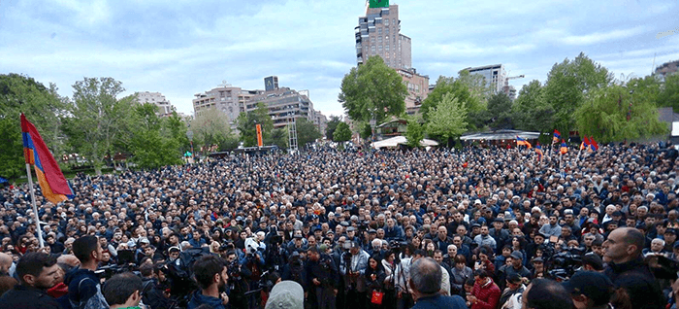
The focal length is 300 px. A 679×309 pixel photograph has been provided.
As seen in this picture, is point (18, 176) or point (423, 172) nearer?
point (423, 172)

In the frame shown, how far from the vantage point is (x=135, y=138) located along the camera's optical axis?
27.2m

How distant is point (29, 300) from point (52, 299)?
0.16 m

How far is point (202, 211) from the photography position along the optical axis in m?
9.43

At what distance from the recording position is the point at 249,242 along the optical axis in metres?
5.33

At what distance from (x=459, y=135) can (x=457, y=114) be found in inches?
94.1

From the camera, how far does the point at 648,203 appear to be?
22.3 ft

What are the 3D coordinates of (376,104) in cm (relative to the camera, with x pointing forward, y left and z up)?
(4231, -518, 693)

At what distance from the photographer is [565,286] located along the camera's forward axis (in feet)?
6.77

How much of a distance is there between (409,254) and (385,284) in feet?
1.92

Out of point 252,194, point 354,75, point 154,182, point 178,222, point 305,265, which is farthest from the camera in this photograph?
point 354,75

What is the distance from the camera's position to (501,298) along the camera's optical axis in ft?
10.9

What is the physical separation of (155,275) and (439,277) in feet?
11.5

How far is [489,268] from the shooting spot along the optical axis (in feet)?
13.9

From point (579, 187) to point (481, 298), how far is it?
321 inches

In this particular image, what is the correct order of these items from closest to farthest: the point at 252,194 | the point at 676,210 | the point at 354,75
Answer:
the point at 676,210, the point at 252,194, the point at 354,75

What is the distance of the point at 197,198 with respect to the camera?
497 inches

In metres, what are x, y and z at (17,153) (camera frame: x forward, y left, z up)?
(23.34, 24.61, 0.11)

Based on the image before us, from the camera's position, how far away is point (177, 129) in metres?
36.8

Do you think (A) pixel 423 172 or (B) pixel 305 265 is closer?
(B) pixel 305 265

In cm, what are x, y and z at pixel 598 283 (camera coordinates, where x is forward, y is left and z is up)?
(189, -161, -80)

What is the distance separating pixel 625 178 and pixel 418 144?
20729 mm

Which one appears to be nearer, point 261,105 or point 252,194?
point 252,194
